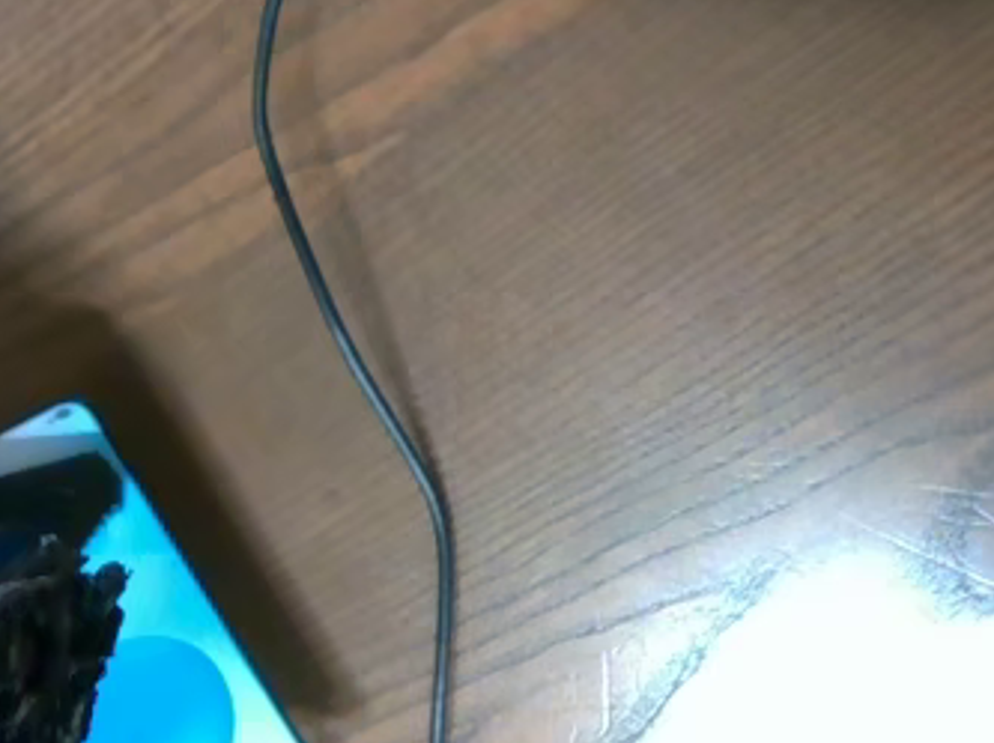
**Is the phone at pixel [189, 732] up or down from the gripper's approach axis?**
Move the gripper down.

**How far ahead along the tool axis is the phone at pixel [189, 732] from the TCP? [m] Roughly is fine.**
About 0.14 metres.

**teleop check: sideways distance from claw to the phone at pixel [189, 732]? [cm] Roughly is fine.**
Around 11 centimetres to the left.

